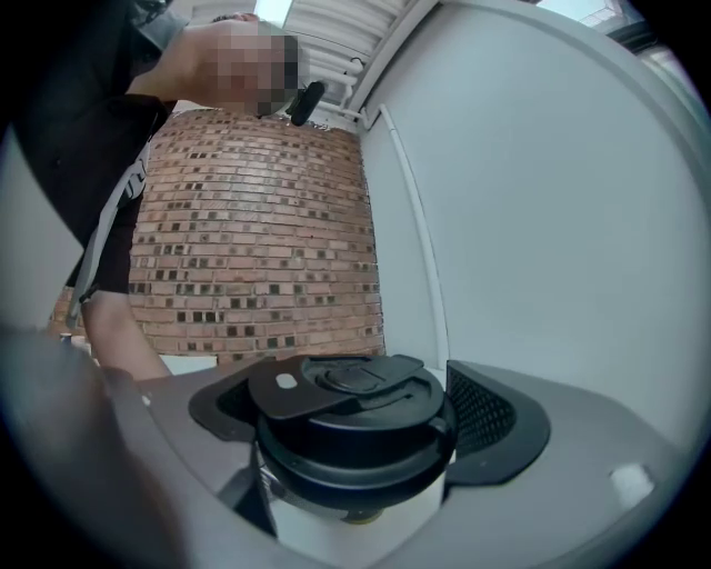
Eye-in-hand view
Work out how far the point at (456,246) is from the camera's viewpoint. 0.546 meters
what is distance of the point at (512,267) to the camera 0.376 meters
Determine whether the point at (447,182) or the point at (399,382) is closer to the camera. The point at (399,382)
Let me know the depth of the point at (286,220). 0.798 meters
which one closer to camera, the point at (443,196) or the point at (497,245)? The point at (497,245)
